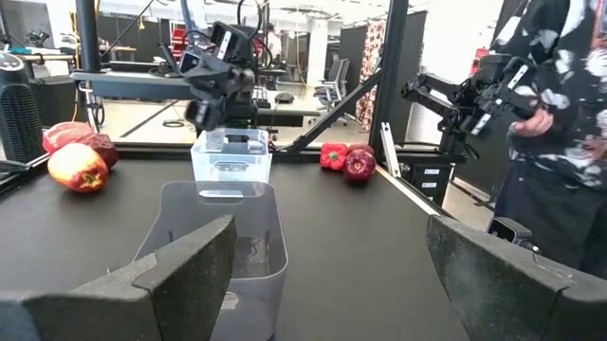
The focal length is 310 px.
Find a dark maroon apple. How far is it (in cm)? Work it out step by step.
Position in the image: (358, 167)
Edge pixels: (344, 165), (375, 165)
Size in pixels = 375 - 344 = 31 px
Real size ≈ 6.6 cm
Distance = focal length · real size / size in pixels = 310 · 6.6 / 31 = 66.0 cm
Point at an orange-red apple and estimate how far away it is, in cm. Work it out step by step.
Position in the image: (77, 165)
Edge pixels: (69, 188), (89, 147)
Size in pixels = √((89 - 69)² + (188 - 147)²) = 46 px
Real size ≈ 7.5 cm
Distance = focal length · real size / size in pixels = 310 · 7.5 / 46 = 50.5 cm
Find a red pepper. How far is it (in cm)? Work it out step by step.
Position in the image: (334, 152)
Edge pixels: (334, 143), (334, 170)
Size in pixels = 170 - 143 = 27 px
Real size ≈ 6.3 cm
Distance = focal length · real size / size in pixels = 310 · 6.3 / 27 = 72.3 cm
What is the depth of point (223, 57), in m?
0.51
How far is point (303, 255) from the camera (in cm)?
41.2
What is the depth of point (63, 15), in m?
3.70
